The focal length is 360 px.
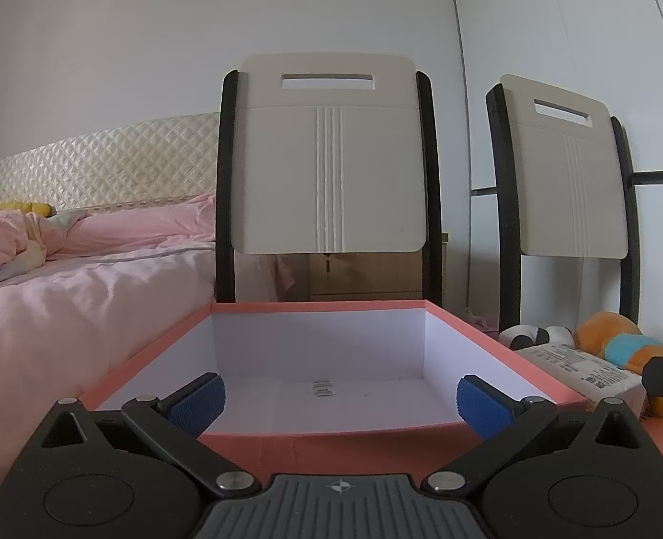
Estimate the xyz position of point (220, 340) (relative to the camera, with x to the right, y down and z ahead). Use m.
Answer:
(-0.154, 0.097, 0.473)

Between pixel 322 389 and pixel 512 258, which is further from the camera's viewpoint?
pixel 512 258

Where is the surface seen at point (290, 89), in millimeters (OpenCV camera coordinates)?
(-67, -288, 521)

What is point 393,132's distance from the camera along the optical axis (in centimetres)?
52.7

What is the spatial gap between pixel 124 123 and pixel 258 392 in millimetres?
1408

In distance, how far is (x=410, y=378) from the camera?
48.3cm

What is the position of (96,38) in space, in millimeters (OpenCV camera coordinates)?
(-1174, -1176, 1218)

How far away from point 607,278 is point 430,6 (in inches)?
56.47

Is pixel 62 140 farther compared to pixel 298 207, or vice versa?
pixel 62 140

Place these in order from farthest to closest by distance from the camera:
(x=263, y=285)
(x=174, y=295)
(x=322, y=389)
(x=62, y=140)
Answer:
(x=62, y=140) > (x=263, y=285) > (x=322, y=389) > (x=174, y=295)

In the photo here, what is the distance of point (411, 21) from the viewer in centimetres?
131.8

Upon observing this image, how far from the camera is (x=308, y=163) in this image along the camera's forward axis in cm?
52.4

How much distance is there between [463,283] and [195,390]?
1.480 metres

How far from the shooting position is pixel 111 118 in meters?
1.269

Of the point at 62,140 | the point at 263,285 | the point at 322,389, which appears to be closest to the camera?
the point at 322,389

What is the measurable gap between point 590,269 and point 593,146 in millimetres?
328

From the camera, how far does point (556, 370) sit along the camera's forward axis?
26.3 cm

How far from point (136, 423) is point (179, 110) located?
152.2cm

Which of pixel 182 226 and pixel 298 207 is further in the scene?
pixel 182 226

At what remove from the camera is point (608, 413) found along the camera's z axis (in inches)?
2.79

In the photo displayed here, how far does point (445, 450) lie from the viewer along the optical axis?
0.143m

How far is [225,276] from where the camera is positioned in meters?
0.517

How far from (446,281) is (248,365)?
1150 mm
